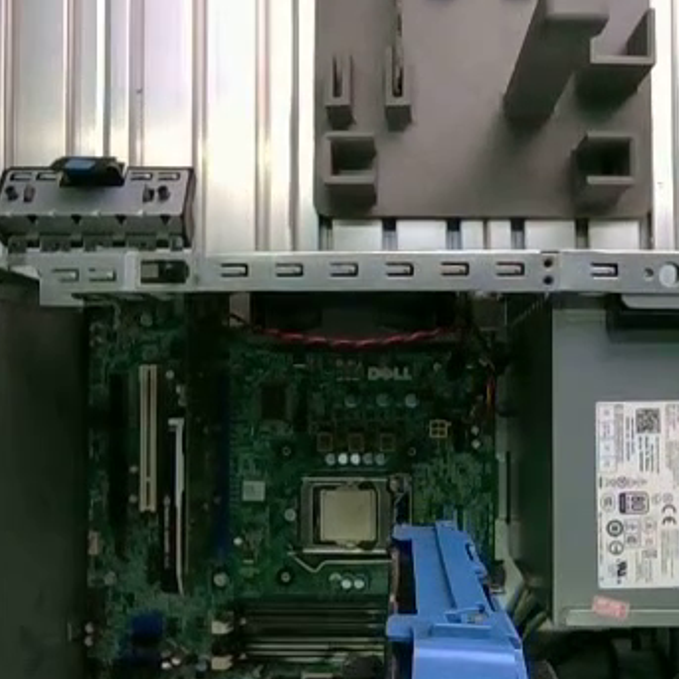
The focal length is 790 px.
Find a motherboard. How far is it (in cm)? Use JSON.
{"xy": [260, 456], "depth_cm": 46.3}
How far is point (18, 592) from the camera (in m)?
0.358
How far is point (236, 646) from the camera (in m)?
0.454
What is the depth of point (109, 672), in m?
0.456
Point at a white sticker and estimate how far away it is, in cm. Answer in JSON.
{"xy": [648, 440], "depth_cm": 32.4}
